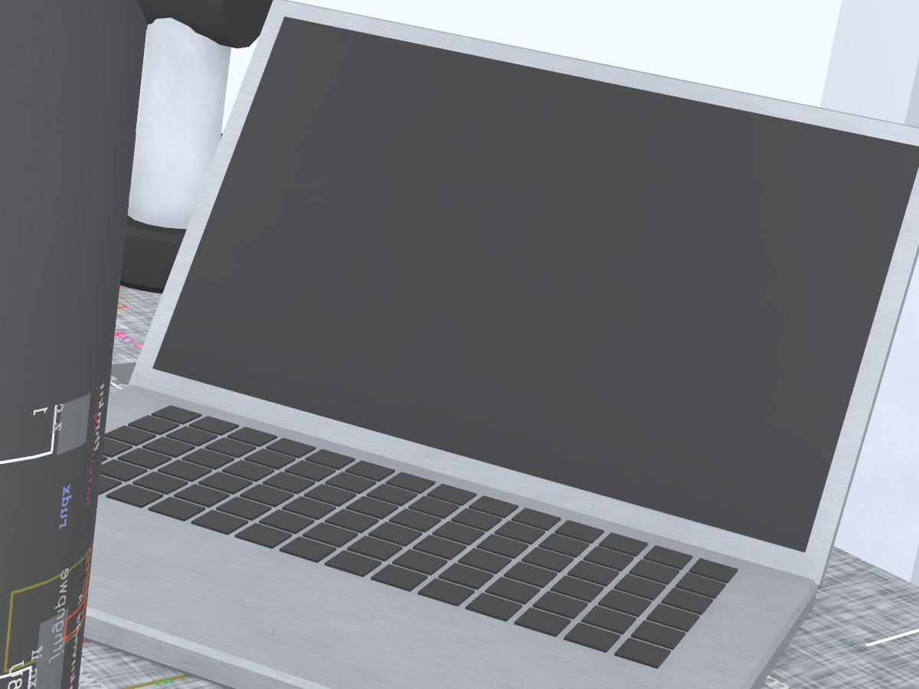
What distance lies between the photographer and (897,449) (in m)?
2.625

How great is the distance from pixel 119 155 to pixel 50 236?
0.026 m

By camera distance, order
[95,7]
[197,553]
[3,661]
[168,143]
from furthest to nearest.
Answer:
[168,143], [197,553], [3,661], [95,7]

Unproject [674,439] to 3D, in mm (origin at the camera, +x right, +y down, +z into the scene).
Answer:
(90, 39, 797)

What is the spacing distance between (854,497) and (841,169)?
6.350 ft

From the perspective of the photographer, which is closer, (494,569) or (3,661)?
(3,661)

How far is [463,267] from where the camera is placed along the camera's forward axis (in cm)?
84.5

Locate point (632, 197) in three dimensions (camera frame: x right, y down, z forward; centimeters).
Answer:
(7.6, -6.4, 83.4)

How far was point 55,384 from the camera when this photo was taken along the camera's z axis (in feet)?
1.308

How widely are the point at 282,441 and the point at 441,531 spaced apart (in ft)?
0.348

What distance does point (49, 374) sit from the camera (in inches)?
15.60

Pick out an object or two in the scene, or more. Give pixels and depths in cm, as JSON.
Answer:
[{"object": "laptop", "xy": [499, 373], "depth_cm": 82.6}]

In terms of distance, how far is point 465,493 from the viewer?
79.8cm

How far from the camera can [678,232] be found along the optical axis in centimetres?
82.3

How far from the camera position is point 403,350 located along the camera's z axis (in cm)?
84.1

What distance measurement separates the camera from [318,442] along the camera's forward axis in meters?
0.834

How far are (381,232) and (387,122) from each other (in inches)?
2.12

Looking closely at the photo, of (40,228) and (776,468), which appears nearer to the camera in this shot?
(40,228)
